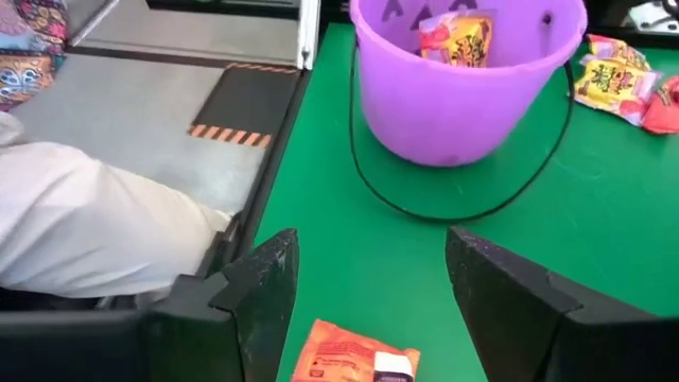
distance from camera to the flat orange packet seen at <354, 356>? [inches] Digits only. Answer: 9
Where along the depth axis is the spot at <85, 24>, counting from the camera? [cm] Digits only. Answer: 200
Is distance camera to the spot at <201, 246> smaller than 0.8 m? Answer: Yep.
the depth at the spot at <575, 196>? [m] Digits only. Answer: 0.32
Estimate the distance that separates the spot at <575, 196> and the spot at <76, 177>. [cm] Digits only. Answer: 62
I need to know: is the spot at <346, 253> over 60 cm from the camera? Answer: Nope.
